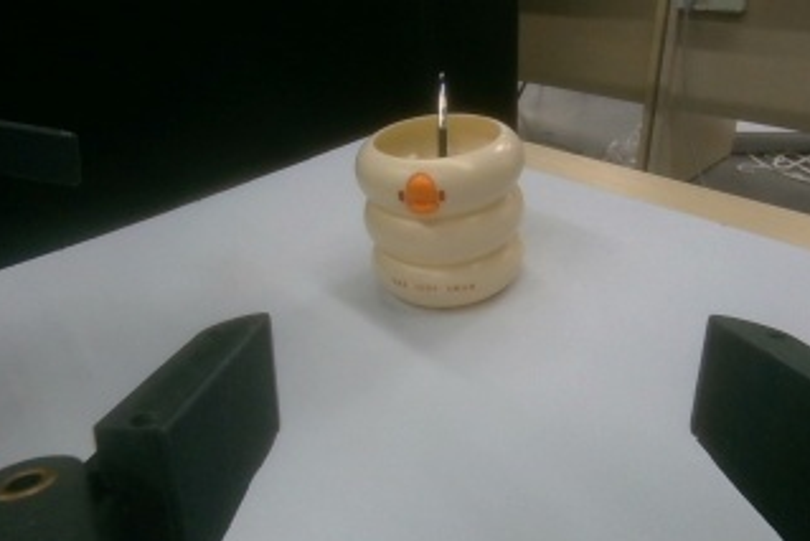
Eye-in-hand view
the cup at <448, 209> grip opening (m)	0.095
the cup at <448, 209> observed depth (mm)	309
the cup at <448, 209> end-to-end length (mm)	136
